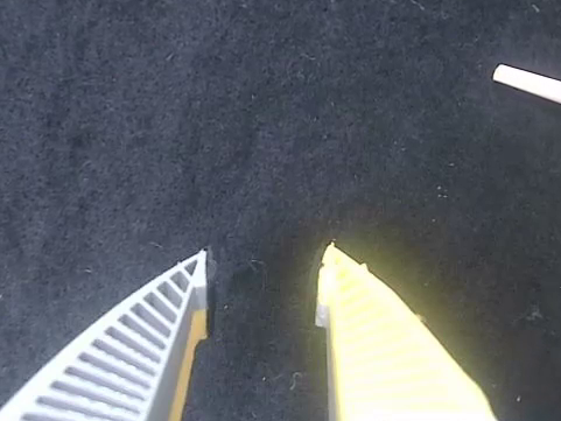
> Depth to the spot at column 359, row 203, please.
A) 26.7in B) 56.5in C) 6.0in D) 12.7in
C
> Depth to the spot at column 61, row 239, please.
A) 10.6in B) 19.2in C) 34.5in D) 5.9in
D
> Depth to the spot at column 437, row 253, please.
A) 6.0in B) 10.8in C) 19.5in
A
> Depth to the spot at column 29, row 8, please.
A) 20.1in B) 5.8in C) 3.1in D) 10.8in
B
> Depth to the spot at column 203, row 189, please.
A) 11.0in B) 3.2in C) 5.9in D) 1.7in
C
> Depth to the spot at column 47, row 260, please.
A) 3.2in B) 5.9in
B
